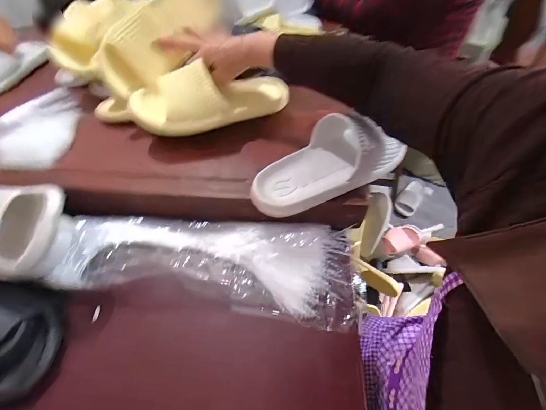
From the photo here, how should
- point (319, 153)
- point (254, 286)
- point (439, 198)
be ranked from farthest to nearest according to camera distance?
point (439, 198) → point (319, 153) → point (254, 286)

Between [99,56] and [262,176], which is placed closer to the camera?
[262,176]

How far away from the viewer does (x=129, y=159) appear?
1.449 feet

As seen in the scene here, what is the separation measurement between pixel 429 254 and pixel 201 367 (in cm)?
100.6

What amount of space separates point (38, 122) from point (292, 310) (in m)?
0.577

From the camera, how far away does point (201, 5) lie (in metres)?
0.527

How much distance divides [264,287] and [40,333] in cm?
29.5

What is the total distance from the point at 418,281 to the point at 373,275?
21.0 centimetres

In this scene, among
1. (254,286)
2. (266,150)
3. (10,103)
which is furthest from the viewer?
(10,103)

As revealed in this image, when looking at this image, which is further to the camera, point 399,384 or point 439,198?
point 439,198

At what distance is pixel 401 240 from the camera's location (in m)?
1.077

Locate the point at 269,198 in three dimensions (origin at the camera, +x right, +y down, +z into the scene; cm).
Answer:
(-0.5, -0.9, 35.5)

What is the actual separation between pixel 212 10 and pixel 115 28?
201mm

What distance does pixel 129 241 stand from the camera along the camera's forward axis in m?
0.403

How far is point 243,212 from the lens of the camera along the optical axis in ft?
1.338

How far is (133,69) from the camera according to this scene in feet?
1.446

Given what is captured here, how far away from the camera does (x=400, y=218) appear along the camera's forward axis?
1.334m

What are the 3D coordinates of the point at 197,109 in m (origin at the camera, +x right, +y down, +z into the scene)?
(-0.115, -0.145, 0.397)

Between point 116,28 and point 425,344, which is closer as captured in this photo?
point 425,344

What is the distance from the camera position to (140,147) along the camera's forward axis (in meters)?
0.450

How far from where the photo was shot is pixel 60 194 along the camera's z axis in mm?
319

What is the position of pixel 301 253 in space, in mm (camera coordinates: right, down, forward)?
(42, 70, 379)

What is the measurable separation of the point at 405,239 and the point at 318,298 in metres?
0.867
